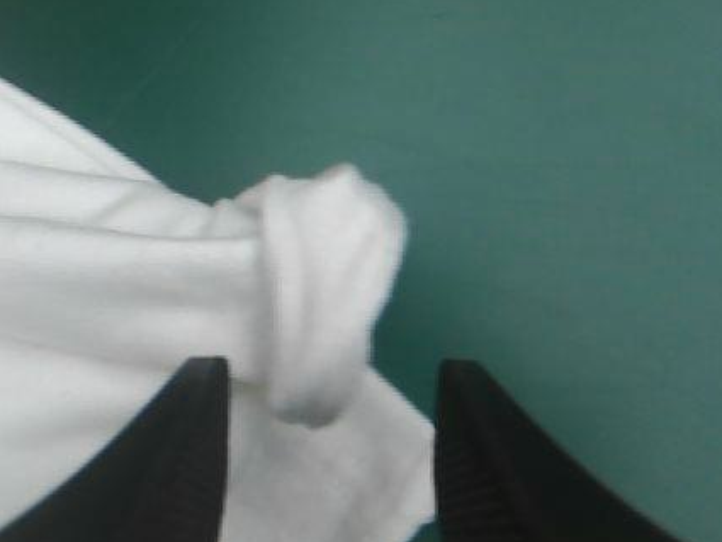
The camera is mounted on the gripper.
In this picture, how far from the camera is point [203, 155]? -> Maybe 19.6 cm.
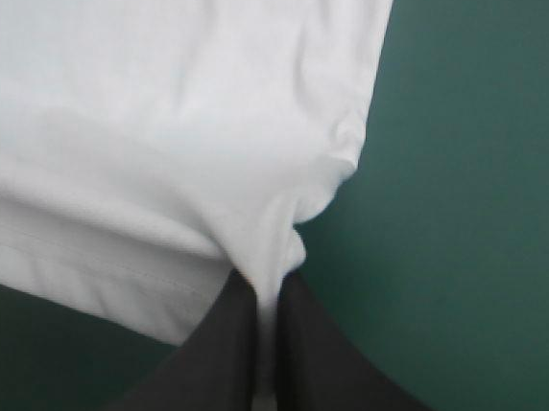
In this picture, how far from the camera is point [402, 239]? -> Maybe 21.8 cm.
